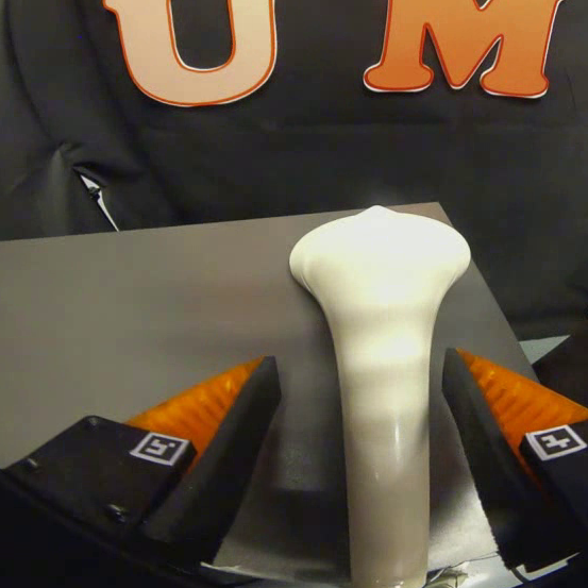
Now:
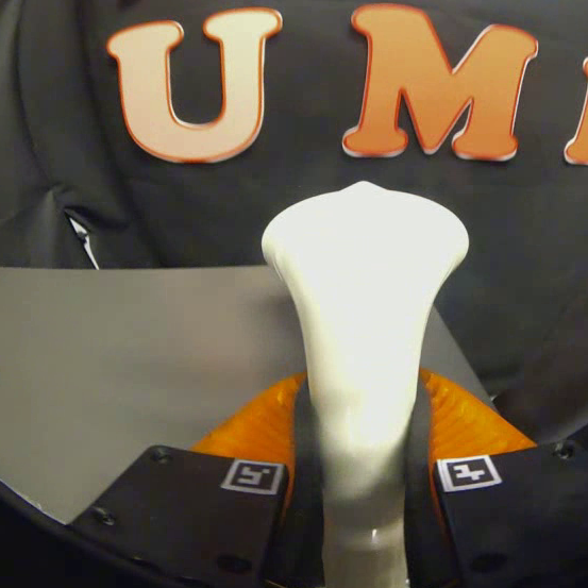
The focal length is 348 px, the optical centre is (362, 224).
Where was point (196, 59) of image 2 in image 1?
[199, 3]
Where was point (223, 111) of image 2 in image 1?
[233, 52]
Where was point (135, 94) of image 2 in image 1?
[137, 44]
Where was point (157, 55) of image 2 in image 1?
[158, 4]
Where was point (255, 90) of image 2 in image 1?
[267, 30]
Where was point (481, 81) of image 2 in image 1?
[510, 19]
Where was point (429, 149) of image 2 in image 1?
[456, 85]
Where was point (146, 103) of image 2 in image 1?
[149, 52]
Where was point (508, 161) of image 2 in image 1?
[539, 99]
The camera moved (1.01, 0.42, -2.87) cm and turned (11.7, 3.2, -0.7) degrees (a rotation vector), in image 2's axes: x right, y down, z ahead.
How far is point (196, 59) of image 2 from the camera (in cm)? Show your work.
In image 1: (199, 3)
Lens distortion: too large to triangulate
Depth ≈ 54.3 cm
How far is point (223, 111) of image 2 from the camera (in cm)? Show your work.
In image 1: (233, 52)
Lens distortion: too large to triangulate
Depth ≈ 60.9 cm
